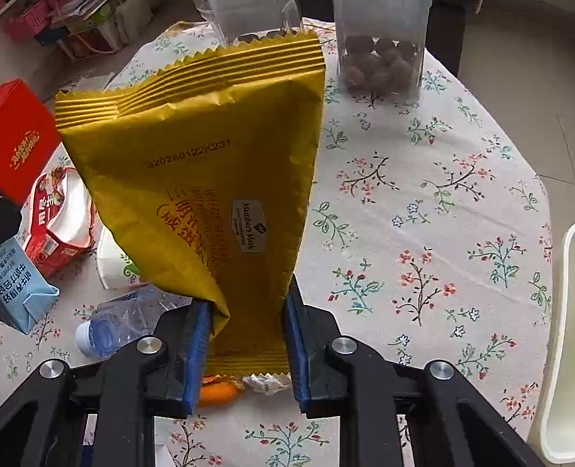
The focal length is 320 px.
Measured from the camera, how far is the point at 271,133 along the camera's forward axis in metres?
0.073

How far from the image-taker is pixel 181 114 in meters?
0.067

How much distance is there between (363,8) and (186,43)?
0.960ft

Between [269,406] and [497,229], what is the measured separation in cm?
22.8

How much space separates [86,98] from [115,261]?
17.7cm

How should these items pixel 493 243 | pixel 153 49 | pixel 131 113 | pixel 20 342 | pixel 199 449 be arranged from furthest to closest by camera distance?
pixel 153 49, pixel 20 342, pixel 493 243, pixel 199 449, pixel 131 113

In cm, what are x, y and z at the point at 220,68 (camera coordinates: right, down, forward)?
(-1.5, -3.8, 6.6)

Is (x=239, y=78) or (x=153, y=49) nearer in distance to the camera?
(x=239, y=78)

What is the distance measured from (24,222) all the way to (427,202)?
46.6cm

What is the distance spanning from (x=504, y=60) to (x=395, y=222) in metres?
0.799

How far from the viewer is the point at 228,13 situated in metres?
0.255

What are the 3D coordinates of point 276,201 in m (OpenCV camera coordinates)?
(-0.003, -0.008, 0.085)

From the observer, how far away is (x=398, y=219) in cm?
25.6

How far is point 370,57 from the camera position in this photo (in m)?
0.277

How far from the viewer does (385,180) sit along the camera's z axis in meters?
0.273

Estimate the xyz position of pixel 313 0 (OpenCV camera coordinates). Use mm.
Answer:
(61, -430, 494)

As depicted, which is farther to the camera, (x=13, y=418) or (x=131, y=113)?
(x=131, y=113)

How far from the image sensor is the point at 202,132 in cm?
7.0

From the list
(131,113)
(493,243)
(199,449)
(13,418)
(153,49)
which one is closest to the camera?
(13,418)

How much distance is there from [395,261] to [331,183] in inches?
3.48

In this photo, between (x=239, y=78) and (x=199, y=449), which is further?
(x=199, y=449)

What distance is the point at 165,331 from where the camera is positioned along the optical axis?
0.280ft

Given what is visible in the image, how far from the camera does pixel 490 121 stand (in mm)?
303
